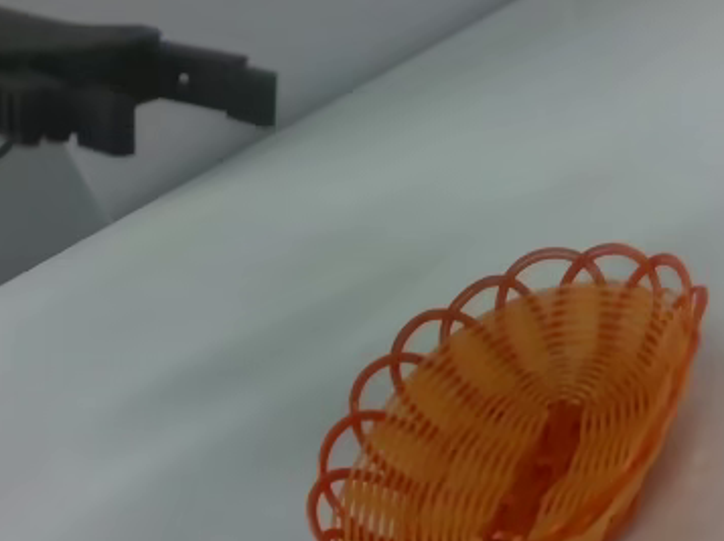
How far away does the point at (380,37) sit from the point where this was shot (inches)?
37.8 inches
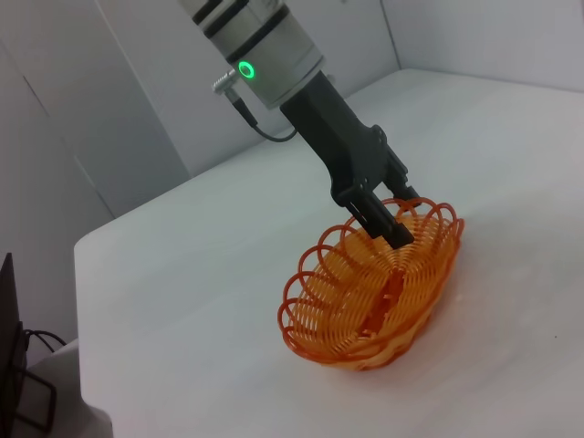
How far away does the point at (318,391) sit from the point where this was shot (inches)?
14.5 inches
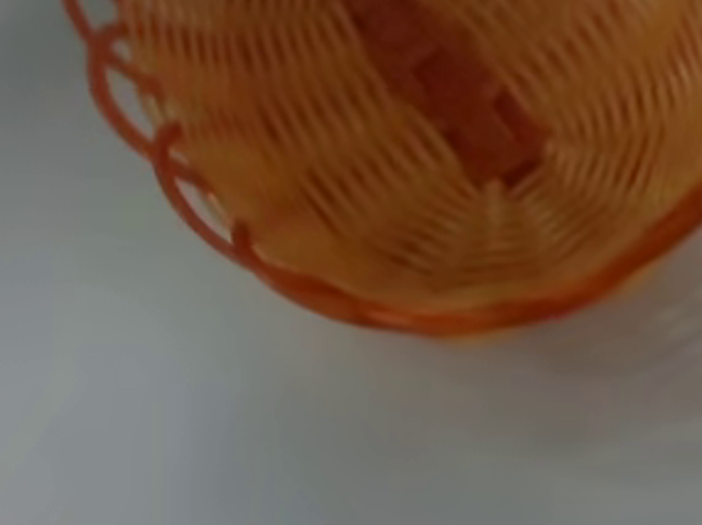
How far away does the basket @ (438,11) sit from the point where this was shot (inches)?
12.7 inches
